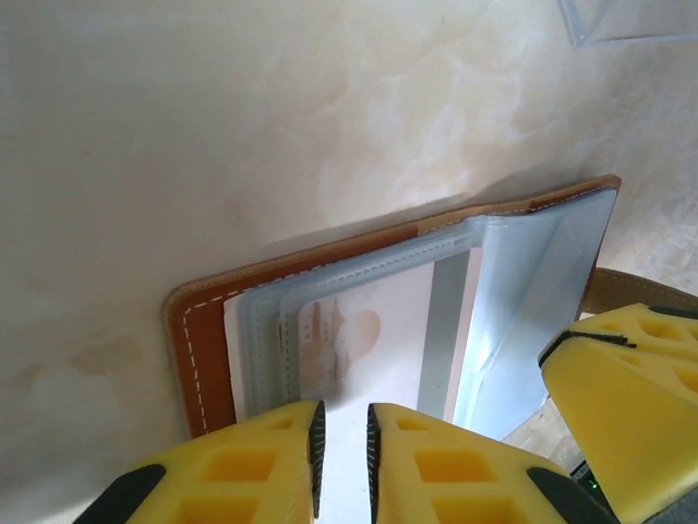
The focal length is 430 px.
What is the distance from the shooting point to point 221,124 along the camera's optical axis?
0.215 ft

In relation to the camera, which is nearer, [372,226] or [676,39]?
[372,226]

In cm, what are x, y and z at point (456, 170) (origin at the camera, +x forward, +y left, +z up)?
(10.5, -2.8, 2.3)

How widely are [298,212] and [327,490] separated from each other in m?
0.08

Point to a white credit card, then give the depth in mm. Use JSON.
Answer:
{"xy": [371, 328], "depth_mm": 99}

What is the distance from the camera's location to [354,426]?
112 mm

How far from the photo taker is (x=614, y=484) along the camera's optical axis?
0.322 ft

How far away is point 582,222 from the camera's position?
144 mm

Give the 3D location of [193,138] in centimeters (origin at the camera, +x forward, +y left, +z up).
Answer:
(6.4, 2.2, 1.9)

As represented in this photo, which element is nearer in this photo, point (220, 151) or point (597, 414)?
point (220, 151)

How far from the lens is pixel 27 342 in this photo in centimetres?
6.1

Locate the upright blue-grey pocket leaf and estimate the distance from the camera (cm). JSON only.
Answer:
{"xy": [534, 295], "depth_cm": 14.6}

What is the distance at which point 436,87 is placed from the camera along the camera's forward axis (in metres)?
0.09

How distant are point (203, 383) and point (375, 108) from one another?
0.200 ft

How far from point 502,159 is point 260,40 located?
7.6 centimetres

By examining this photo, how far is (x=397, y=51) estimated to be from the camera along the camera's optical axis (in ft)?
0.26

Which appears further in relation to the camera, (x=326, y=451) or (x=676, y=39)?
(x=676, y=39)

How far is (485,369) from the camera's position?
14.8 cm
